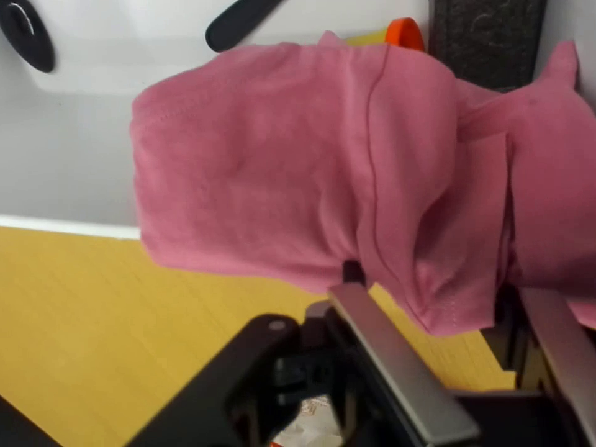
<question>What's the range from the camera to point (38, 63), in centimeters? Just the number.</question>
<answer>35.1</answer>
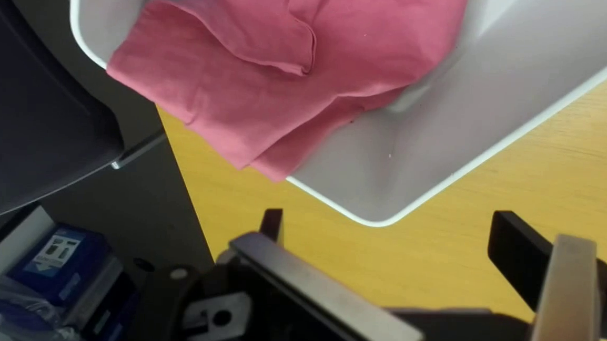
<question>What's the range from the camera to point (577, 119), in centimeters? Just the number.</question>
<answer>37.8</answer>
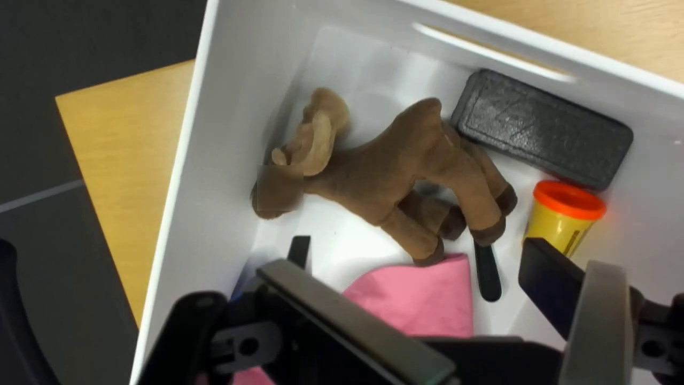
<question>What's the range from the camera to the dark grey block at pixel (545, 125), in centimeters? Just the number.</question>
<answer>29.3</answer>
